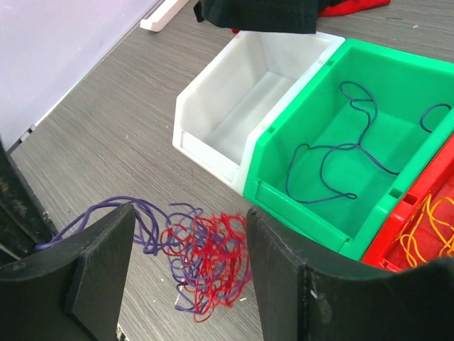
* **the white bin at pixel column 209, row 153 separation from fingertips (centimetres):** 19.9
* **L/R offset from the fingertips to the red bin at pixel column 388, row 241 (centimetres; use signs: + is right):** +14.1
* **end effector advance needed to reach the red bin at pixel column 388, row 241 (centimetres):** 1.9
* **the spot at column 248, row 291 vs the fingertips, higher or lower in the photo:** lower
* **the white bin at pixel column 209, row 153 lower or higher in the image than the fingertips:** higher
